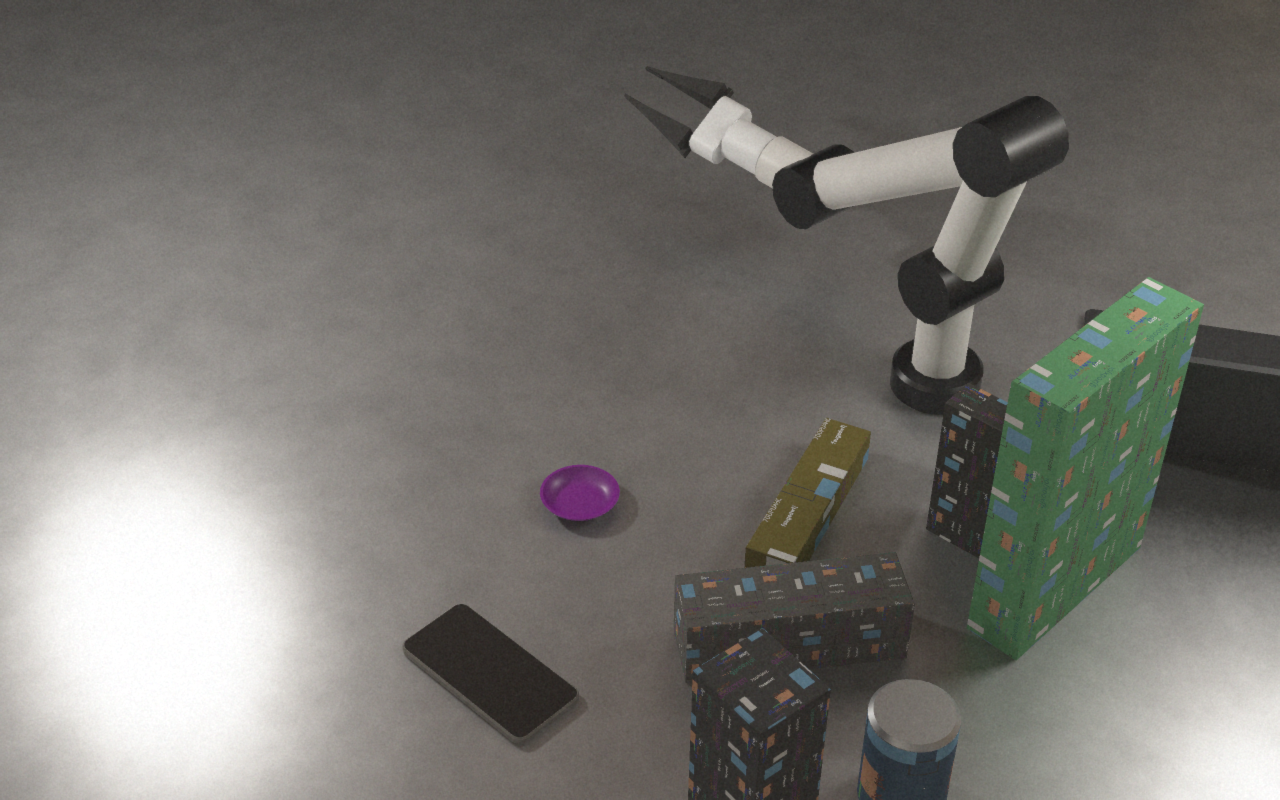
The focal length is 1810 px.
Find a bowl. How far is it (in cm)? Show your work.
Pixel: (579, 492)
Edge pixels: (540, 493), (619, 493)
Size in pixels = 619 - 540 = 79 px
Real size: about 7.7 cm
Distance from the camera = focal length * real size / size in pixels = 1810 * 7.7 / 79 = 176.4 cm
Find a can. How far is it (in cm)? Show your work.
Pixel: (909, 742)
Edge pixels: (864, 736), (955, 748)
Size in pixels = sqrt((955 - 864)^2 + (748 - 736)^2) = 92 px
Real size: about 7.2 cm
Distance from the camera = focal length * real size / size in pixels = 1810 * 7.2 / 92 = 141.7 cm
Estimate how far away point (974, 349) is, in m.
1.965
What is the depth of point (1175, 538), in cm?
174.6
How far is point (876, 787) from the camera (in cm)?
146.3
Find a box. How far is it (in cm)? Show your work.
Pixel: (1080, 464)
Edge pixels: (1027, 650), (1119, 299)
Size in pixels = sqrt((1119 - 1027)^2 + (650 - 299)^2) = 363 px
Real size: about 32.9 cm
Distance from the camera = focal length * real size / size in pixels = 1810 * 32.9 / 363 = 164.0 cm
